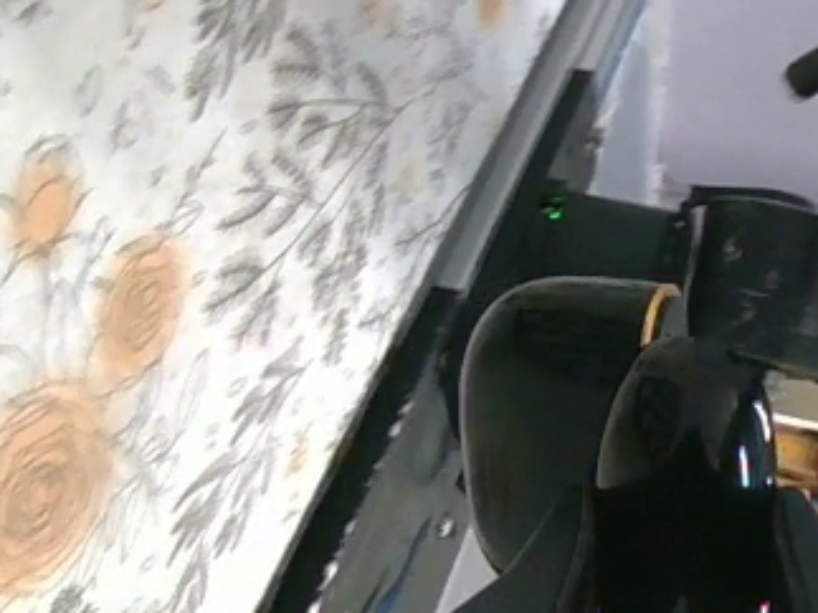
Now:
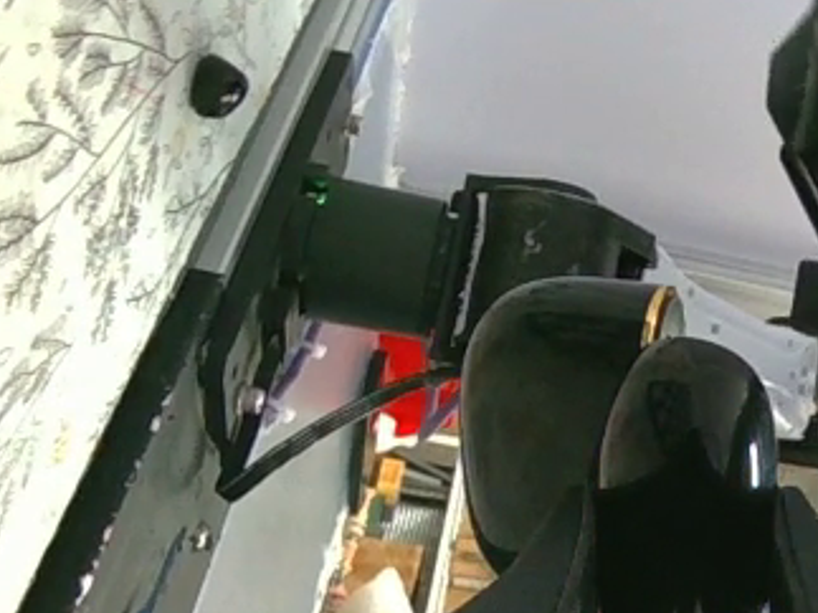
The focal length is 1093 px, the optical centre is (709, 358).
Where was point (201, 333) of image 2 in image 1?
[440, 345]
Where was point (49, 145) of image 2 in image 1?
[269, 205]
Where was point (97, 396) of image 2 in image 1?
[333, 410]
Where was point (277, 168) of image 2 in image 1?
[518, 184]
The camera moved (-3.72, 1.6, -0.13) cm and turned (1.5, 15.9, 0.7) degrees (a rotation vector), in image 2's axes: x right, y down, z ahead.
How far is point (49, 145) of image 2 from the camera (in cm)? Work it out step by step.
Match in image 1: (269, 205)
Lens distortion: small
With the camera's turn undone = (269, 205) rotated by (-1.5, -15.9, -0.7) degrees = (-139, 219)
Disparity in x = -139 - 49 = -188 px
Pixels from centre = -139 - 709 = -848 px
Depth = (focal length · move right - pixels from centre · move ahead) / disparity = (1093 · (-3.72) - (-848) · (-0.13)) / (-188) = (-4065.96 - 110.24) / (-188) = -4176.2 / (-188) = 22.2 cm
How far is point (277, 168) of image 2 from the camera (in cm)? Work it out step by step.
Match in image 1: (518, 184)
Lens distortion: small
With the camera's turn undone = (518, 184) rotated by (-1.5, -15.9, -0.7) degrees = (180, 203)
Disparity in x = 180 - 277 = -97 px
Pixels from centre = 180 - 709 = -529 px
Depth = (focal length · move right - pixels from centre · move ahead) / disparity = (1093 · (-3.72) - (-529) · (-0.13)) / (-97) = (-4065.96 - 68.77) / (-97) = -4134.73 / (-97) = 42.6 cm
